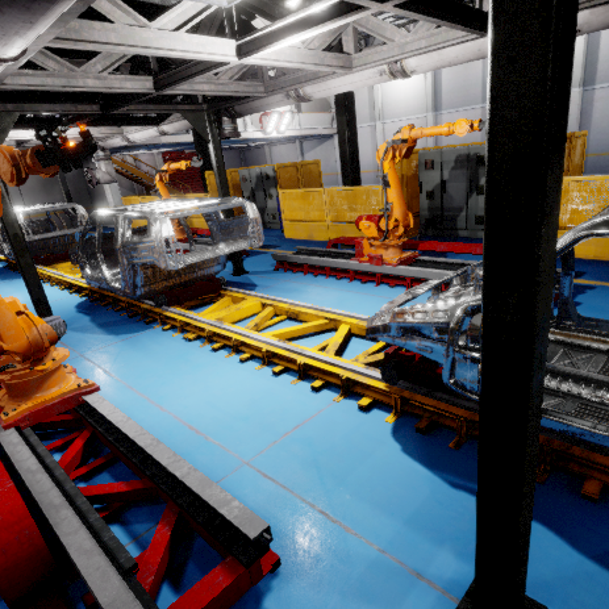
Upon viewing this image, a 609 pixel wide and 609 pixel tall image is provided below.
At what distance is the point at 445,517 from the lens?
8.75 ft

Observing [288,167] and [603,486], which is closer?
[603,486]

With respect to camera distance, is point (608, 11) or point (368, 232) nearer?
point (608, 11)

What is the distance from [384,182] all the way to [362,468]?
507 centimetres

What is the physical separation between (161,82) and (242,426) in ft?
16.4

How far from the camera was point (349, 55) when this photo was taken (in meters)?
6.08

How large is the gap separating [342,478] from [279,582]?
0.91 meters

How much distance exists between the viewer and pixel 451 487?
2.90 metres

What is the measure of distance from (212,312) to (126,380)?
1.80 metres

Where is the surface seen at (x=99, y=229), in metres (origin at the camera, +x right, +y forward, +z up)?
(-3.51, 7.69, 1.27)

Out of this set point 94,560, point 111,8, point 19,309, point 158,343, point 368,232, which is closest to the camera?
point 94,560

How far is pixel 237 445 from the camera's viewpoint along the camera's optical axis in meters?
3.77

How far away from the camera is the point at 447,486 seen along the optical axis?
292 cm

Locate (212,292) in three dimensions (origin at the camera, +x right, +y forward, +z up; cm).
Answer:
(-163, 782, 19)

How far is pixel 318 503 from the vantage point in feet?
9.74

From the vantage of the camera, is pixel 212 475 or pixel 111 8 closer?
pixel 212 475

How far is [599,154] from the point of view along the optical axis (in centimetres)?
2003

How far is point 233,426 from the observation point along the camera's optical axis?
405cm

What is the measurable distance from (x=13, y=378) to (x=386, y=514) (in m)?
3.43

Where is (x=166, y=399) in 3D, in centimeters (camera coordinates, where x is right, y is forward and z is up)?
(-151, 477, -106)

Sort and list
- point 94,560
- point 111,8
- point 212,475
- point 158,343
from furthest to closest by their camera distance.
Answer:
point 158,343 > point 111,8 > point 212,475 > point 94,560

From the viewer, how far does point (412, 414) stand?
380 cm

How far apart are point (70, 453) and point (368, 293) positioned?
16.4ft
